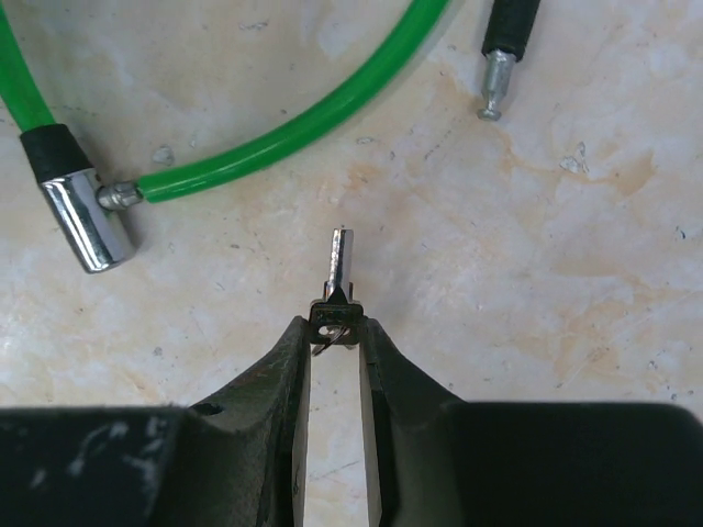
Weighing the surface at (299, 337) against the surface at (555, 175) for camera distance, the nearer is the surface at (299, 337).
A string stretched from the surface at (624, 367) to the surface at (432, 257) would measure 0.105m.
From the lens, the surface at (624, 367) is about 0.198m away.
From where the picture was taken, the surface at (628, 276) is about 0.188m away.
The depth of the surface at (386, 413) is 0.072m.
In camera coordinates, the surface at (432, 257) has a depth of 0.188m.
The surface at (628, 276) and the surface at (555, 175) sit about 0.057m from each other.
